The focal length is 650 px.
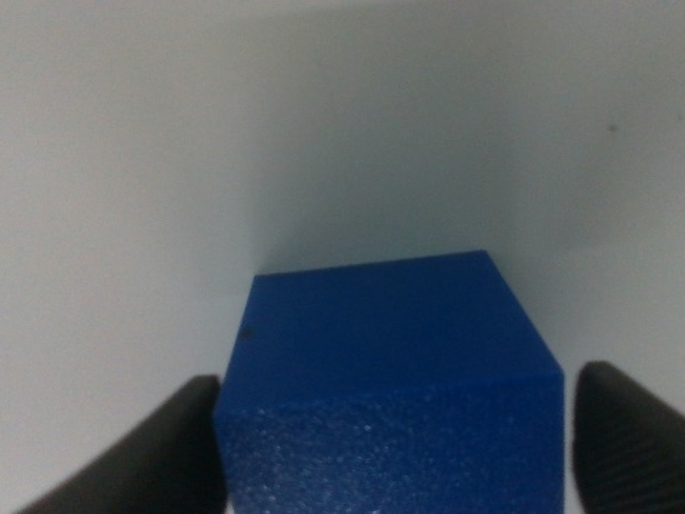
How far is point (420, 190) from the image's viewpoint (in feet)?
0.449

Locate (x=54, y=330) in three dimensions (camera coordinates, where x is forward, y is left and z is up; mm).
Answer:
(143, 61, -16)

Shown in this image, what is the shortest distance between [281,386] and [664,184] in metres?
0.094

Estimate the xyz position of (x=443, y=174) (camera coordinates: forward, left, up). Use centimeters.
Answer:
(13.6, -2.1, 1.7)

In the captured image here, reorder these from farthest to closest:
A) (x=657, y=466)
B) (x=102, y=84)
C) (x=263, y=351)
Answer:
(x=102, y=84)
(x=263, y=351)
(x=657, y=466)

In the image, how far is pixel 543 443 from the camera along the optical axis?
99 mm

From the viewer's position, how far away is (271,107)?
0.132 metres

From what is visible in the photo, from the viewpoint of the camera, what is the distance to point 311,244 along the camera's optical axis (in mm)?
140

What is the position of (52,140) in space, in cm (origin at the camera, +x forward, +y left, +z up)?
(13.3, 5.7, 2.3)

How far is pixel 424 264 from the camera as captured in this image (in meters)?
0.140

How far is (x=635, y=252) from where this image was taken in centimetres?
14.0

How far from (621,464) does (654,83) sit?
7.8cm

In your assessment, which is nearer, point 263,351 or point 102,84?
point 263,351

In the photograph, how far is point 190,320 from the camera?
0.143m

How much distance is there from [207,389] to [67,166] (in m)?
0.056

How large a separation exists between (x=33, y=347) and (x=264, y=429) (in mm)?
74

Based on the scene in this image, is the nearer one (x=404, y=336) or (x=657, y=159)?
(x=404, y=336)

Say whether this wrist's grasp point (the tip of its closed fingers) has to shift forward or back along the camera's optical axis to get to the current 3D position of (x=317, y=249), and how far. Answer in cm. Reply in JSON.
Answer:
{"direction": "forward", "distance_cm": 2.2}

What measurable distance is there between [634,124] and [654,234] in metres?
0.025

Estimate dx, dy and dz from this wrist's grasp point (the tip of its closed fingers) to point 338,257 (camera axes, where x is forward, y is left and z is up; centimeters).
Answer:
(2.3, 1.3, 3.1)

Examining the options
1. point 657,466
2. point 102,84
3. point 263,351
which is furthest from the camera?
point 102,84

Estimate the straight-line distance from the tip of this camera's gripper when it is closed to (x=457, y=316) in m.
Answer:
0.022

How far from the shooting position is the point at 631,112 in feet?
0.432

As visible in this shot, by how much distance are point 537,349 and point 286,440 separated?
44 millimetres

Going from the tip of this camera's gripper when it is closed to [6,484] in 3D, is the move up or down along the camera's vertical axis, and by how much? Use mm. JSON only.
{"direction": "down", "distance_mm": 21}

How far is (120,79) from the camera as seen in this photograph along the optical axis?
5.12 inches
